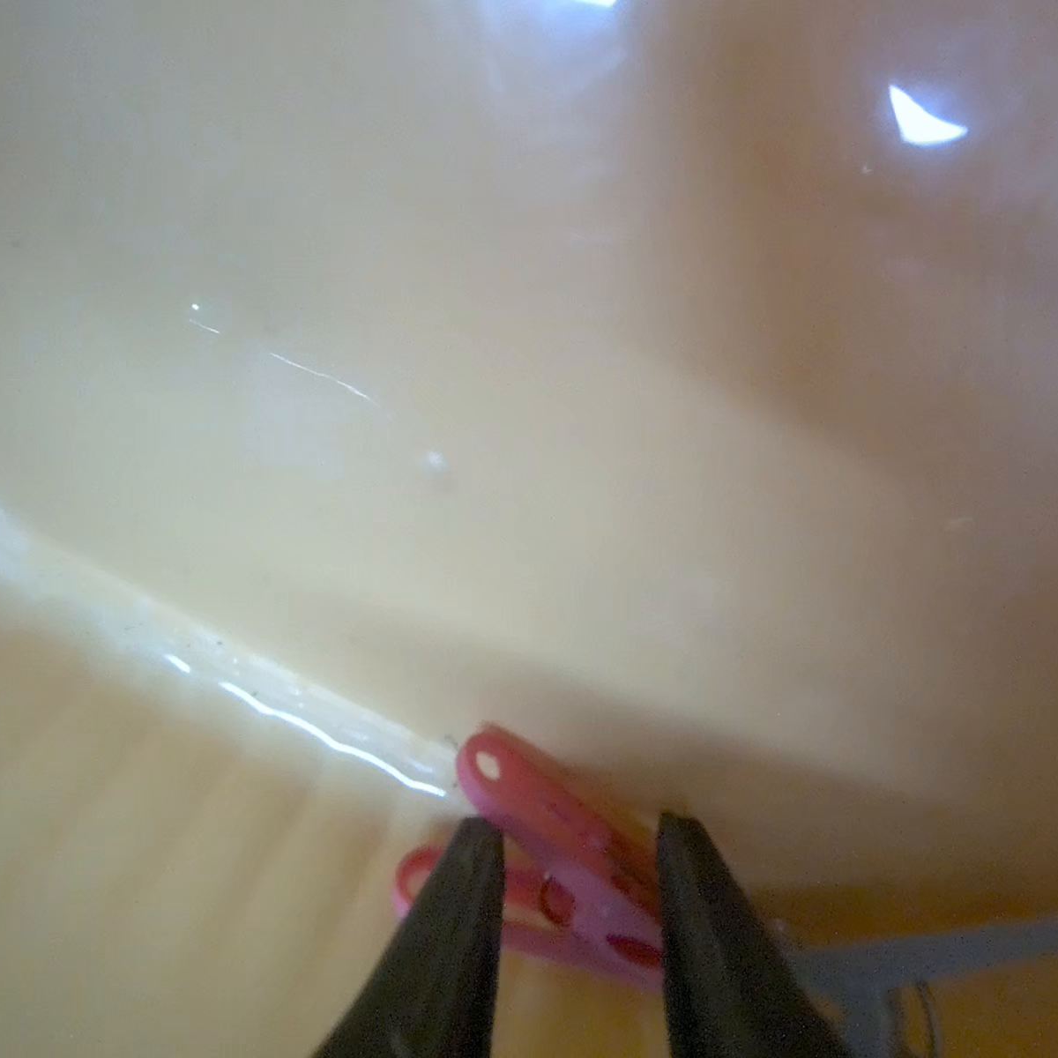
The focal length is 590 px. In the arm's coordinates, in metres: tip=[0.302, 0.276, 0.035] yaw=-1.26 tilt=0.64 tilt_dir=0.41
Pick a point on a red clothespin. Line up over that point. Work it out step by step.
Red clothespin: at (545, 808)
Spot straight below the gripper: (584, 840)
Gap right in the picture ≈ -0.007 m
Gap up in the picture ≈ 0.004 m
Picture right, in the arm's axes = (cos(yaw), sin(yaw)) = (cos(-1.26), sin(-1.26)) = (0.306, -0.952)
Picture up, in the arm's axes = (-sin(yaw), cos(yaw)) = (0.952, 0.306)
Move = gap right · picture right + gap up · picture up = -0.007 · (0.306, -0.952) + 0.004 · (0.952, 0.306) = (0.002, 0.008) m
Target = tip + move = (0.302, 0.276) + (0.002, 0.008) = (0.304, 0.284) m
Distance to move = √(0.002² + 0.008²) = 0.008 m
Already lined up (within 0.02 m)? 0.008 < 0.02, so yes
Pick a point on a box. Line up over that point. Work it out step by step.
Box: at (288, 366)
Spot straight below the gripper: (584, 840)
Gap right in the picture ≈ -0.037 m
Gap up in the picture ≈ 0.065 m
Picture right, in the arm's axes = (cos(yaw), sin(yaw)) = (cos(-1.26), sin(-1.26)) = (0.306, -0.952)
Picture up, in the arm's axes = (-sin(yaw), cos(yaw)) = (0.952, 0.306)
Move = gap right · picture right + gap up · picture up = -0.037 · (0.306, -0.952) + 0.065 · (0.952, 0.306) = (0.051, 0.055) m
Target = tip + move = (0.302, 0.276) + (0.051, 0.055) = (0.353, 0.331) m
Distance to move = √(0.051² + 0.055²) = 0.075 m
Already lined up (within 0.02 m)? 0.075 ≥ 0.02, so no
